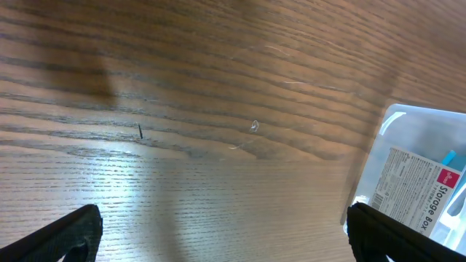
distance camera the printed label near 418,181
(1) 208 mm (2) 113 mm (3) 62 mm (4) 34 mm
(1) 208 mm
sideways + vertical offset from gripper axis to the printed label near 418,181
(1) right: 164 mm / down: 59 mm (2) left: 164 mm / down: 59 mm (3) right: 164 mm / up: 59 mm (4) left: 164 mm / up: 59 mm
(1) right: 164 mm / down: 59 mm
